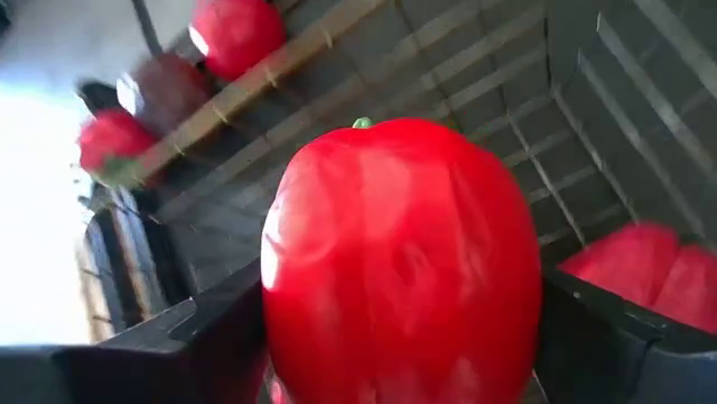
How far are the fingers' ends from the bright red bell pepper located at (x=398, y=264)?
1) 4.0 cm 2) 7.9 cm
1)
